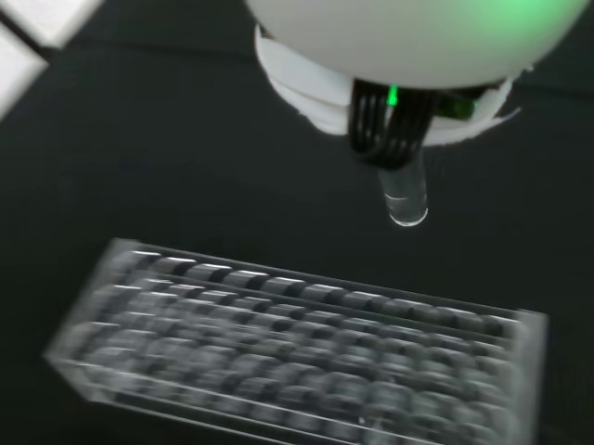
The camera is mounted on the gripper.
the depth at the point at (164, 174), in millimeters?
about 481 mm
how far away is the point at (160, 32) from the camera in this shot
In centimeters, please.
about 60.2 cm
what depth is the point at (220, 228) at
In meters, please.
about 0.442 m
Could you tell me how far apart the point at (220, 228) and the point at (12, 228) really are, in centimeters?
about 16.8 cm
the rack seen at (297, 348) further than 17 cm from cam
yes
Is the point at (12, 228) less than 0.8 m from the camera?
yes
